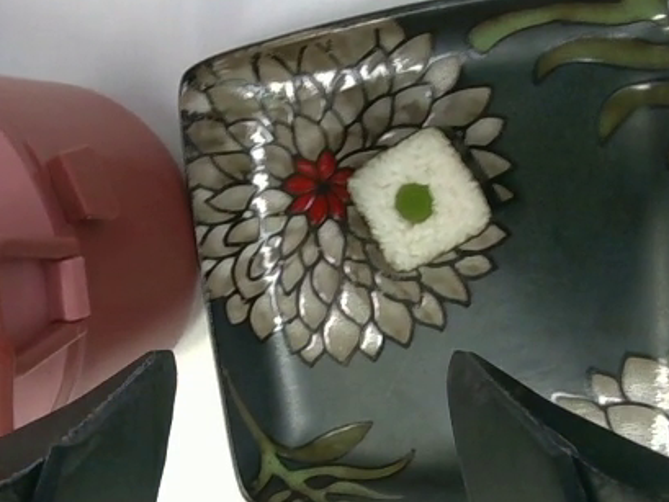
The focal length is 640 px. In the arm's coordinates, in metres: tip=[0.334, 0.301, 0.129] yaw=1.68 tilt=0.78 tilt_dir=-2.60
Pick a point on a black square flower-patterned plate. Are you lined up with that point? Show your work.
Black square flower-patterned plate: pixel (584, 95)
Going straight down, the gripper lands at: (421, 287)
Error right in the picture ≈ 0.055 m
Error up in the picture ≈ 0.068 m
Picture right, in the arm's axes = (cos(yaw), sin(yaw)) = (cos(1.68), sin(1.68)) = (-0.109, 0.994)
Picture up, in the arm's axes = (-sin(yaw), cos(yaw)) = (-0.994, -0.109)
Move = error right × picture right + error up × picture up = 0.055 × (-0.109, 0.994) + 0.068 × (-0.994, -0.109) = (-0.074, 0.047) m
Goal = tip + move = (0.334, 0.301) + (-0.074, 0.047) = (0.260, 0.348) m
Distance to move = √((-0.074)² + 0.047²) = 0.088 m
Lined up (within 0.02 m)? 0.088 ≥ 0.02, so no
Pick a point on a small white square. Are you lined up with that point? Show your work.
Small white square: pixel (421, 169)
Going straight down, the gripper lands at: (421, 287)
Error right in the picture ≈ 0.005 m
Error up in the picture ≈ 0.045 m
Picture right, in the arm's axes = (cos(yaw), sin(yaw)) = (cos(1.68), sin(1.68)) = (-0.109, 0.994)
Picture up, in the arm's axes = (-sin(yaw), cos(yaw)) = (-0.994, -0.109)
Move = error right × picture right + error up × picture up = 0.005 × (-0.109, 0.994) + 0.045 × (-0.994, -0.109) = (-0.045, 0.000) m
Goal = tip + move = (0.334, 0.301) + (-0.045, 0.000) = (0.289, 0.301) m
Distance to move = √((-0.045)² + 0.000²) = 0.045 m
Lined up (within 0.02 m)? 0.045 ≥ 0.02, so no
